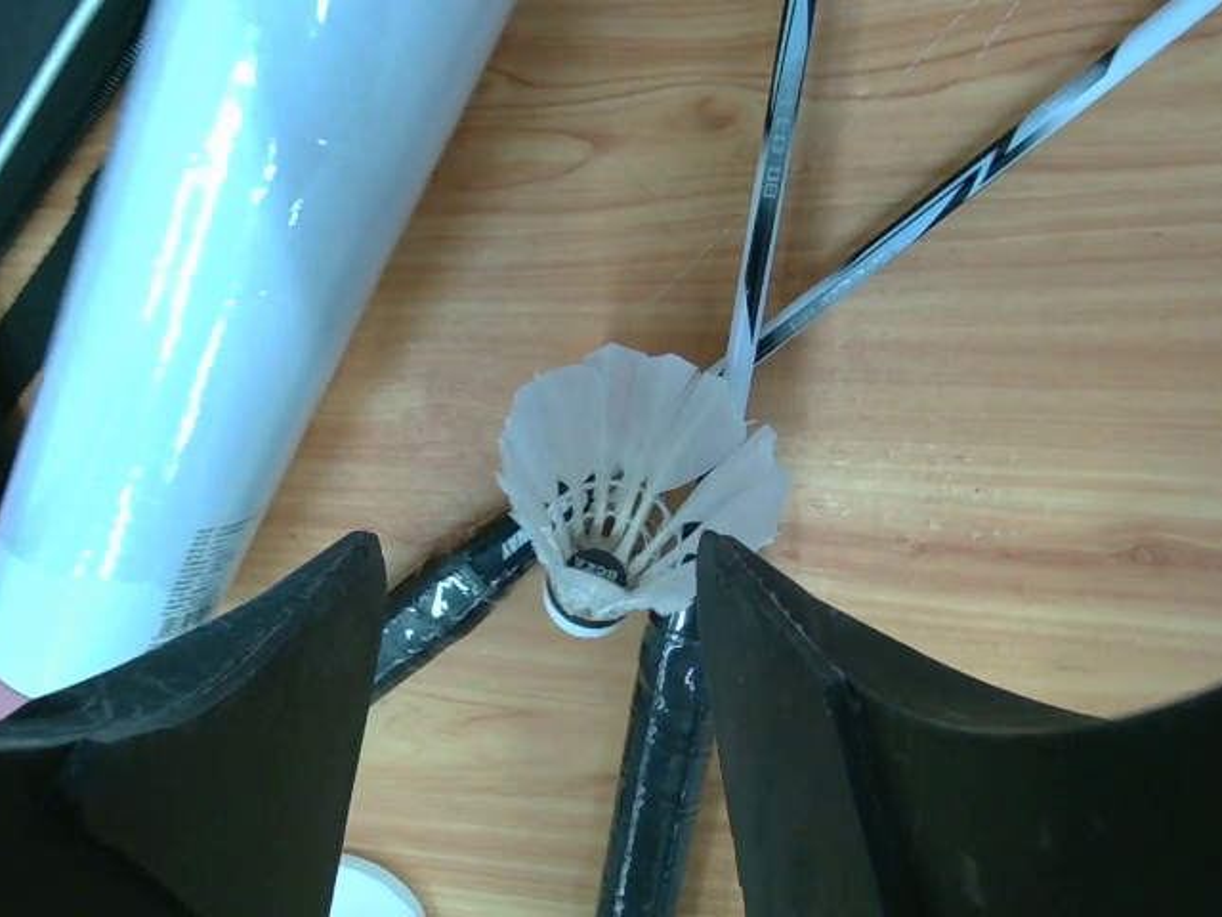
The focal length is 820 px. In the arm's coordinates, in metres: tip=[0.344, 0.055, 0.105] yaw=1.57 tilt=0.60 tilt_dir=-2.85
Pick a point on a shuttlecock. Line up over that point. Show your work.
Shuttlecock: pixel (621, 478)
Going straight down, the gripper lands at: (546, 486)
Offset right in the picture ≈ 0.016 m
Offset up in the picture ≈ 0.000 m
Picture right, in the arm's axes = (cos(yaw), sin(yaw)) = (cos(1.57), sin(1.57)) = (0.001, 1.000)
Picture up, in the arm's axes = (-sin(yaw), cos(yaw)) = (-1.000, 0.001)
Move = offset right × picture right + offset up × picture up = 0.016 × (0.001, 1.000) + 0.000 × (-1.000, 0.001) = (0.000, 0.016) m
New position = tip + move = (0.344, 0.055) + (0.000, 0.016) = (0.344, 0.071) m
Length of the move = √(0.000² + 0.016²) = 0.016 m
Lined up before the move (within 0.02 m)? 0.016 < 0.02, so yes
